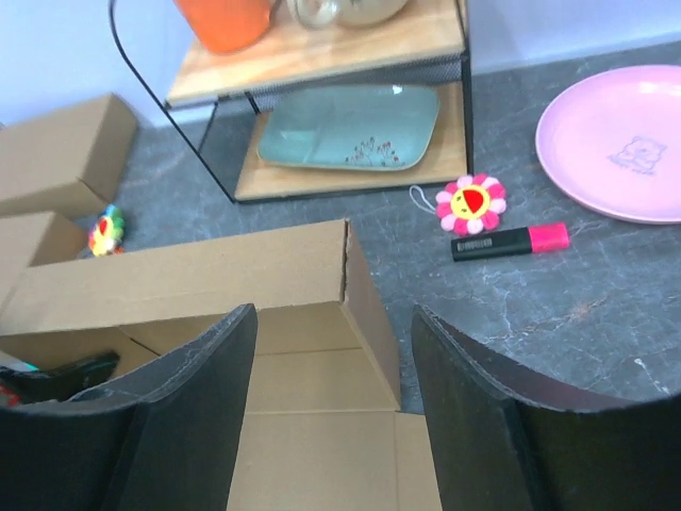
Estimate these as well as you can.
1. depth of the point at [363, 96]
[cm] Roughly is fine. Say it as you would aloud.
Fifty-two centimetres.
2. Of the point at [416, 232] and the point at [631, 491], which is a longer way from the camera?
The point at [416, 232].
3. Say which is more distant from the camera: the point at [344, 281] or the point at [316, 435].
The point at [316, 435].
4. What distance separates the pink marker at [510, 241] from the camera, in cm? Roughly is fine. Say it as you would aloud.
Thirty-nine centimetres.
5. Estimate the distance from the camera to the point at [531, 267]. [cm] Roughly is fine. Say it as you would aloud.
Thirty-nine centimetres.
